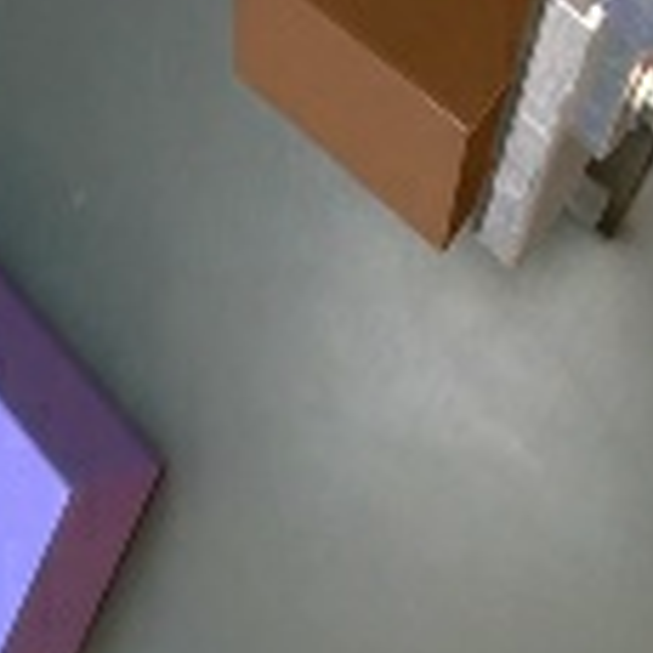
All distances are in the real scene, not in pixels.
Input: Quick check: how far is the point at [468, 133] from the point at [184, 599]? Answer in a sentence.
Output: It comes to 17.2 cm.
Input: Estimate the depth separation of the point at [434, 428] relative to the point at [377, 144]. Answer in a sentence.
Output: The point at [434, 428] is farther by 7.8 cm.
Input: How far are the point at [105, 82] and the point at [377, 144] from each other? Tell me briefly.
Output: Best guess: 15.1 cm.
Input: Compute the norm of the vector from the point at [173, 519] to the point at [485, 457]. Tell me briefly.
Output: Approximately 10.3 cm.
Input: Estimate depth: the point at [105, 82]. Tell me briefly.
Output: About 30.4 cm from the camera.
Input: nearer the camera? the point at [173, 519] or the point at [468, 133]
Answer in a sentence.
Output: I'd say the point at [468, 133].
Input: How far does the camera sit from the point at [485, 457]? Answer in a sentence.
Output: The camera is 26.0 cm from the point at [485, 457].
